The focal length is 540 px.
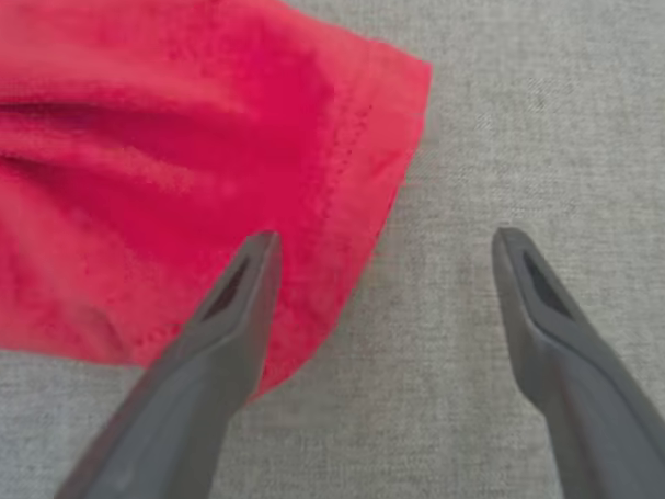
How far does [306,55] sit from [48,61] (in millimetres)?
54

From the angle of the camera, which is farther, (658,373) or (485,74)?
(485,74)

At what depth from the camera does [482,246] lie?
13.4cm

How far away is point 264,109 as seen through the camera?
0.125m

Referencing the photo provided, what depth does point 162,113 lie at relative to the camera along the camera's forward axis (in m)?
0.123

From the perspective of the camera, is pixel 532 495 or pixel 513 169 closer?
pixel 532 495

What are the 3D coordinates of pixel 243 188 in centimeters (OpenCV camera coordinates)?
(-2.0, -1.4, 12.5)

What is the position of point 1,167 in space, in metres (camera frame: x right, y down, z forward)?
(-0.070, -0.018, 0.122)

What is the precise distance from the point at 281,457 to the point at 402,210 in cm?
6.6

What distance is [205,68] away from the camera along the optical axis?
0.413 feet

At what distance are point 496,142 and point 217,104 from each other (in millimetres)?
74

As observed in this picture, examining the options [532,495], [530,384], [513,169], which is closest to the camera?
[530,384]

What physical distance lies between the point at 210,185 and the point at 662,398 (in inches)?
4.71

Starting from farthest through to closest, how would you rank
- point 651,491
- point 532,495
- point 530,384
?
point 532,495 → point 530,384 → point 651,491

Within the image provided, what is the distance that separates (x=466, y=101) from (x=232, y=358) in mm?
100

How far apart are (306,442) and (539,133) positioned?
0.102 metres

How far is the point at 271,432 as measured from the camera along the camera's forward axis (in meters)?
0.123

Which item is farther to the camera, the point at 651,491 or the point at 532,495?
the point at 532,495

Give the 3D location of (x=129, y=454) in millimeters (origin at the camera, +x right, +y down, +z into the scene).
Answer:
(-24, 24, 68)

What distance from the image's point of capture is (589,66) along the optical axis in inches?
5.99

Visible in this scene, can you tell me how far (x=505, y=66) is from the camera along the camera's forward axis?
0.152m

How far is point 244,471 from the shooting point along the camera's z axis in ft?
0.400

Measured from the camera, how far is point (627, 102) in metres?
0.148
